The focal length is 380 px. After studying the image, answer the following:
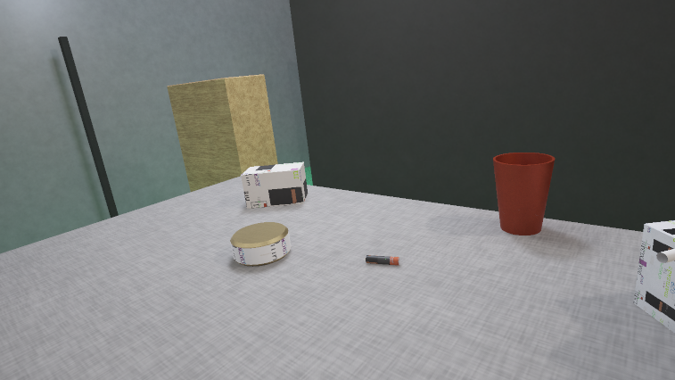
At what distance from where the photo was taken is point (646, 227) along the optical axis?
34.2 cm

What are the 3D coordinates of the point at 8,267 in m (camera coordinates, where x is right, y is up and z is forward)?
(-0.540, -0.127, 0.611)

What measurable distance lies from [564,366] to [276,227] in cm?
38.6

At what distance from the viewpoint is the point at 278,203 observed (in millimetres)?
765

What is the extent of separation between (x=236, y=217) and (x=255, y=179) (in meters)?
0.083

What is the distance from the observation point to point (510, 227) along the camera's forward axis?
536mm

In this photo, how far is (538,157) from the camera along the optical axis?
542 mm

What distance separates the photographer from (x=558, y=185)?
0.817 m

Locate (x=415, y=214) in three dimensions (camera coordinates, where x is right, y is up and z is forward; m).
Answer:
(0.133, -0.042, 0.647)

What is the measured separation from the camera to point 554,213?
33.05 inches

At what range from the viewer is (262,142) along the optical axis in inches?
75.92

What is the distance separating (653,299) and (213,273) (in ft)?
1.607

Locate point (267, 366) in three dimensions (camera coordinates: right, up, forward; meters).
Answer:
(-0.063, -0.158, 0.338)

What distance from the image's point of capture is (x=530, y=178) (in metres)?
0.496

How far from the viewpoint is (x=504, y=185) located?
20.46 inches
